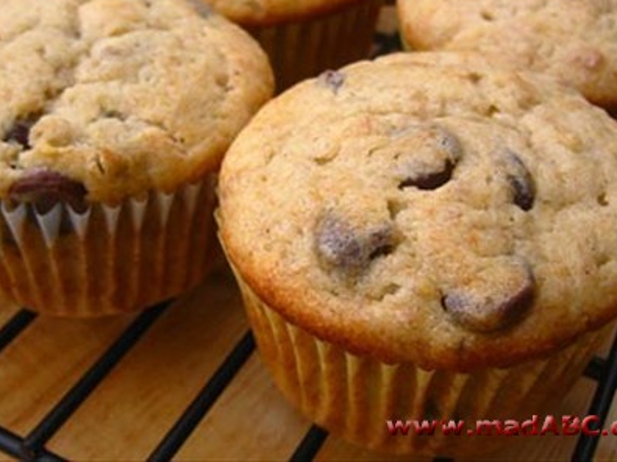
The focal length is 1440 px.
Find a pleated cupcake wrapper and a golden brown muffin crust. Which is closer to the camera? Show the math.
Pleated cupcake wrapper: at (320, 41), depth ≈ 36.9 cm
Golden brown muffin crust: at (441, 213), depth ≈ 27.3 cm
Depths: 27.3 < 36.9
Closer: golden brown muffin crust
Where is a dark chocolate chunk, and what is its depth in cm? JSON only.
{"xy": [494, 302], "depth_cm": 26.2}
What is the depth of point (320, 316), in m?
0.268
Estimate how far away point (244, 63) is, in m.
0.321
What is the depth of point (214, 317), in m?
0.339
